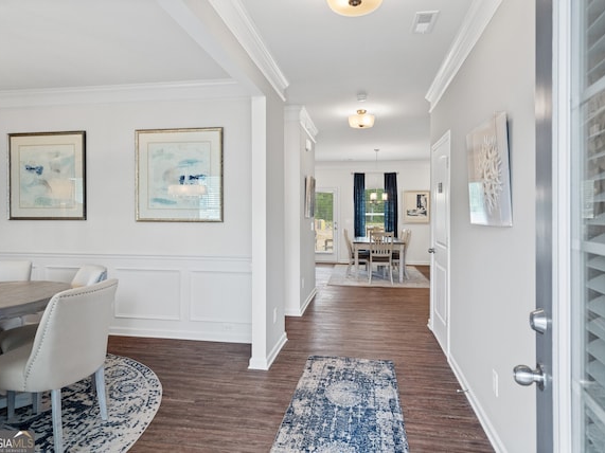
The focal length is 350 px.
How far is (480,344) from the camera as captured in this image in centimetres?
228

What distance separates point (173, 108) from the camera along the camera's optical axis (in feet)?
11.9

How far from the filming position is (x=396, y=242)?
6.82 m

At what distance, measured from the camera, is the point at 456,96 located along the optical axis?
2.84 meters

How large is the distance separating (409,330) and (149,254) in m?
2.99

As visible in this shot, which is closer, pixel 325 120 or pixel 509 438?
pixel 509 438

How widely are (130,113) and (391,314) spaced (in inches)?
154

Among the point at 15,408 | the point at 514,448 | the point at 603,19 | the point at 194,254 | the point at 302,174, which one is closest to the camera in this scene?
the point at 603,19

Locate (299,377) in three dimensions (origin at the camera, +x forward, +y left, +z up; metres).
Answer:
(2.85, 0.03, -1.23)

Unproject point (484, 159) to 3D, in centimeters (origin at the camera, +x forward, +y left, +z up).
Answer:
(206, -108, 40)

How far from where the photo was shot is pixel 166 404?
243 centimetres

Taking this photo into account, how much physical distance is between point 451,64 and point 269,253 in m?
2.19

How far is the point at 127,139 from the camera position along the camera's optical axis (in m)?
3.69

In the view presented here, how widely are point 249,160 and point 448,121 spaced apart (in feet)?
6.22

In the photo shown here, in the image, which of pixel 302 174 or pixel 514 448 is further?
pixel 302 174

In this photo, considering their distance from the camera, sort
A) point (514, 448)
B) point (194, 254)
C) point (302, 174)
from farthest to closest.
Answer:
point (302, 174)
point (194, 254)
point (514, 448)

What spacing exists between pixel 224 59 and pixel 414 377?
2767mm

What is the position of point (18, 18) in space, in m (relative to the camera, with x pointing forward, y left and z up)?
(2.35, 1.89, 1.39)

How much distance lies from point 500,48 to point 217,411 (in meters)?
2.81

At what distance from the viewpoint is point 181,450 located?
196cm

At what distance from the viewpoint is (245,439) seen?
2.06 metres

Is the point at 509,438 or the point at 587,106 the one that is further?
the point at 509,438

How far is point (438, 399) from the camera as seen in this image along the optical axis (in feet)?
8.16
